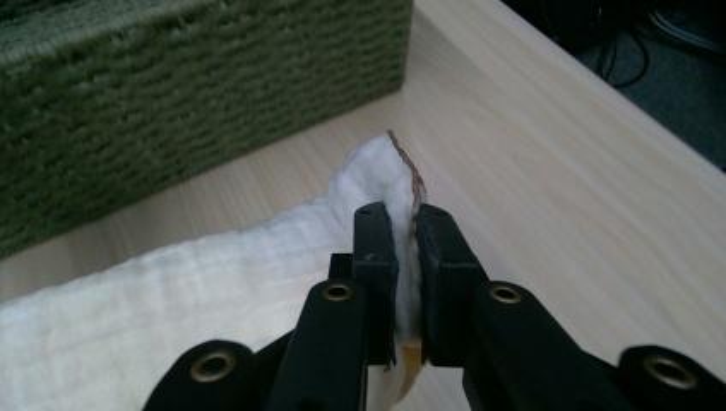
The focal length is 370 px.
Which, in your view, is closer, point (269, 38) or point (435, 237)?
point (435, 237)

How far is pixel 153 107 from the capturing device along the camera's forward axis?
21.2 cm

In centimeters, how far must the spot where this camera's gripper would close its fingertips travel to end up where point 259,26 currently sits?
15.6

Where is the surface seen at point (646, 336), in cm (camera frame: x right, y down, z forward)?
(16.5, 7.7, 21.5)

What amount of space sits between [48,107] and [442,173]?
0.232m

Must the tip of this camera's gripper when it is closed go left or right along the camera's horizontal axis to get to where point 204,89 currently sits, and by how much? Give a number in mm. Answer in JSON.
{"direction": "left", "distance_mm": 102}

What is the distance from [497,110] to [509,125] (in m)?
0.017

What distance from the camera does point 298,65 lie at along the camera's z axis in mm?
240

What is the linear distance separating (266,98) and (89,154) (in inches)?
4.28

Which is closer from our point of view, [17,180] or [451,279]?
[451,279]

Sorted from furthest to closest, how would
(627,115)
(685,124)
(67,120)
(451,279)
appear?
(685,124)
(627,115)
(67,120)
(451,279)

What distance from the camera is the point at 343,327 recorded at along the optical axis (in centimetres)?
6.0

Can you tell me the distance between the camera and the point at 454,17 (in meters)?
0.347

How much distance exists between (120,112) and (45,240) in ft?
0.394

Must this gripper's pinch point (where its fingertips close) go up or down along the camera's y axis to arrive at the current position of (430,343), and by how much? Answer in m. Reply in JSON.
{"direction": "down", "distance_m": 0.022}

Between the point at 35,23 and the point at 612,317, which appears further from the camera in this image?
the point at 35,23

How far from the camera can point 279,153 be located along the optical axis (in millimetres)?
281

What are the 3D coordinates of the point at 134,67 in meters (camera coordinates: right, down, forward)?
(-0.117, -0.070, 0.189)

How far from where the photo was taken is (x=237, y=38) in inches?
8.06

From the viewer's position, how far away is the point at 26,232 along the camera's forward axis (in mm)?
237

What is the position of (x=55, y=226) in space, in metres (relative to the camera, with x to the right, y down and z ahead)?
(-0.204, 0.014, 0.245)

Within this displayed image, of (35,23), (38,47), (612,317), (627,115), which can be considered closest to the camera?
(38,47)

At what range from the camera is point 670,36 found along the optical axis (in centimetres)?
135.4

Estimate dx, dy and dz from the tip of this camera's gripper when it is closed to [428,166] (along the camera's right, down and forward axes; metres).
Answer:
(0.040, -0.034, 0.159)

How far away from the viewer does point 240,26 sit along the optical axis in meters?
0.200

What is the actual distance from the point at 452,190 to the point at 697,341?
164 millimetres

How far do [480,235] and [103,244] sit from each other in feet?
0.831
